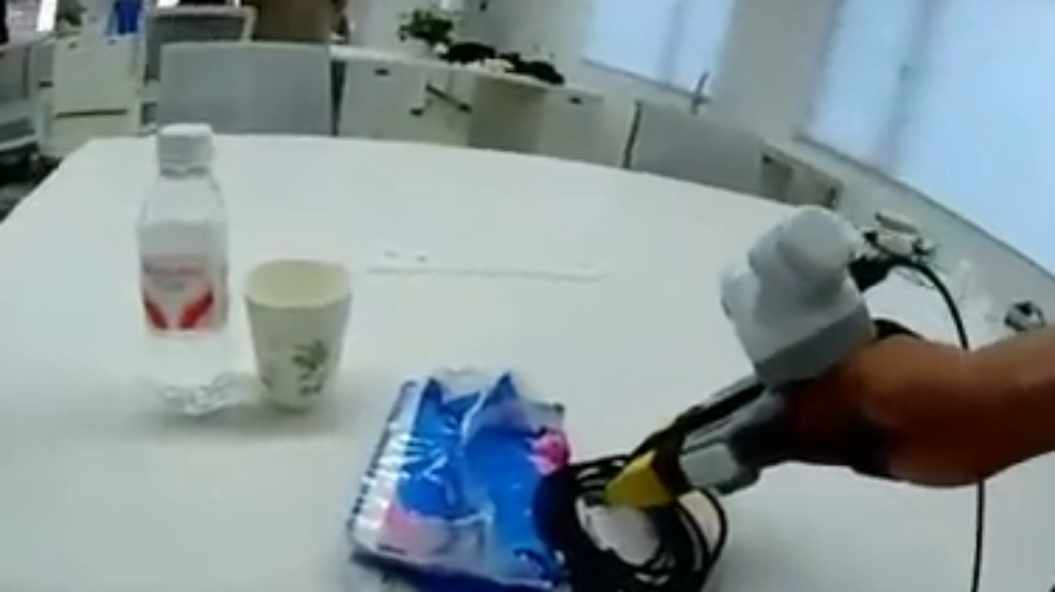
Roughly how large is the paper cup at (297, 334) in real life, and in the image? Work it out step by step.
True span: about 9.6 cm
Endpoints: (297, 259), (297, 408)
Span in the image = 408 - 259 = 149 px
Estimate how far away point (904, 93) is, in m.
1.912
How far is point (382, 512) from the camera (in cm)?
28.3
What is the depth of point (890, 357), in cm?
22.0
